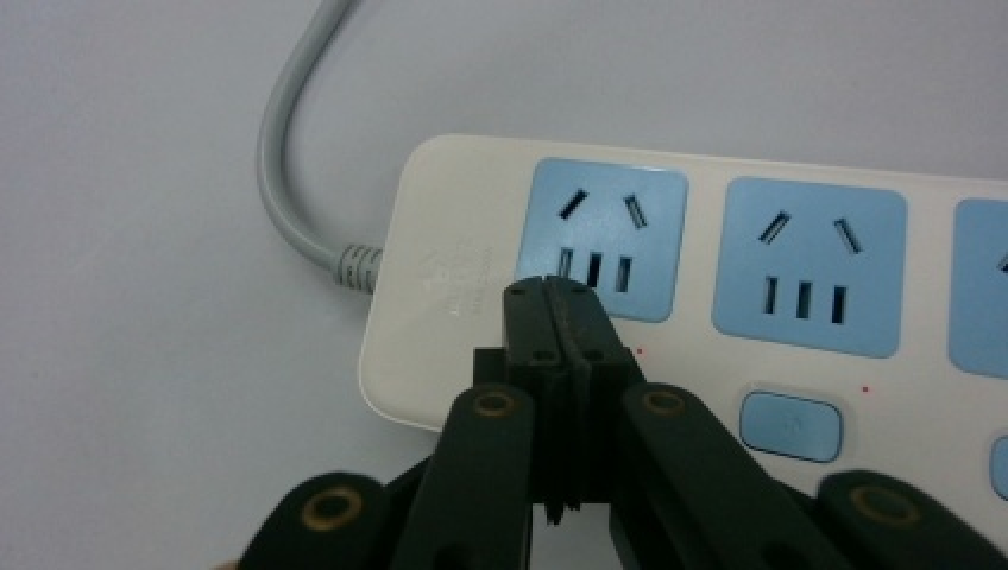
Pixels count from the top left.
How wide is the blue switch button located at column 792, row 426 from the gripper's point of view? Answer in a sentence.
The true width of the blue switch button located at column 792, row 426 is 1.1 centimeters.

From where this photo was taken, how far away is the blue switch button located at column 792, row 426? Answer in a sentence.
The distance from the camera to the blue switch button located at column 792, row 426 is 10.0 centimeters.

